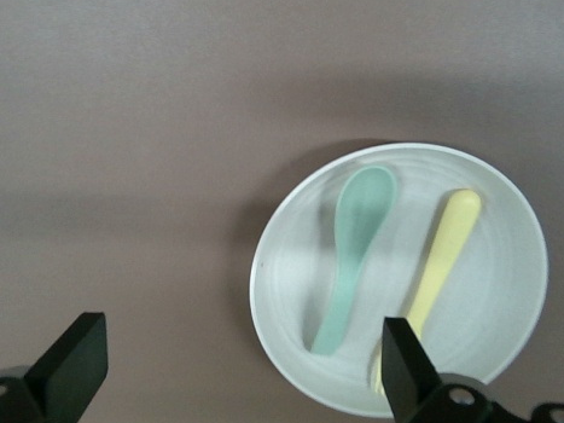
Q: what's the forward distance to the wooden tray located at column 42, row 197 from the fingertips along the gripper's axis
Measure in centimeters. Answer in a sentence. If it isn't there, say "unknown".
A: unknown
